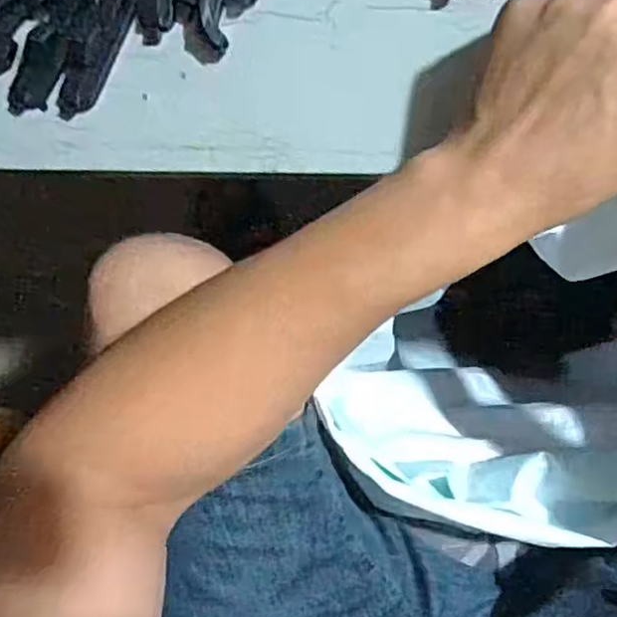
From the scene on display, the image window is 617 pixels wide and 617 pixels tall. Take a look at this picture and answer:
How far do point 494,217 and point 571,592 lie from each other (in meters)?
0.298

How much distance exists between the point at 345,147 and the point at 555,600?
33.7 cm

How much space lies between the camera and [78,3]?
0.363 m

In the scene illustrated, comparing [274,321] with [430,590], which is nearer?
[274,321]

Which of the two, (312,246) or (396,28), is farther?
(396,28)

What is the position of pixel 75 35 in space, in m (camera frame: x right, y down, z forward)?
(-0.113, -0.136, 0.368)

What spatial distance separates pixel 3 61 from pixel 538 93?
0.908 ft

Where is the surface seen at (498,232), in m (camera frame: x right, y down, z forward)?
(0.084, -0.032, 0.275)

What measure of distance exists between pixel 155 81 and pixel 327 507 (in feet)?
0.885

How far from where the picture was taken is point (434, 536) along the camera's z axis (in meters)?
0.488

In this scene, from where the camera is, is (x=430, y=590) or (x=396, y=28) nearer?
(x=396, y=28)

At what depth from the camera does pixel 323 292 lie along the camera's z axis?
0.941 ft

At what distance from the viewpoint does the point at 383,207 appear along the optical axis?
29.0 centimetres

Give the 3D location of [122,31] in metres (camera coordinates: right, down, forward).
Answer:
(-0.089, -0.138, 0.364)

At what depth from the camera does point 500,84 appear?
27.0 centimetres

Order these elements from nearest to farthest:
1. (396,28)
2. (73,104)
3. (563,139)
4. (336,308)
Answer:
(563,139) → (336,308) → (396,28) → (73,104)

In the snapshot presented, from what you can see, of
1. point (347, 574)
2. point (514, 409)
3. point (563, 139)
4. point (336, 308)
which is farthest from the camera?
point (514, 409)

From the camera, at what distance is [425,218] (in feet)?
0.905

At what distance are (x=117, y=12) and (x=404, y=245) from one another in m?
0.200

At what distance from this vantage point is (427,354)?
747 millimetres

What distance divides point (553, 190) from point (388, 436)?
0.314 meters

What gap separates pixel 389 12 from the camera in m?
0.335

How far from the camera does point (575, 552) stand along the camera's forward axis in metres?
0.422
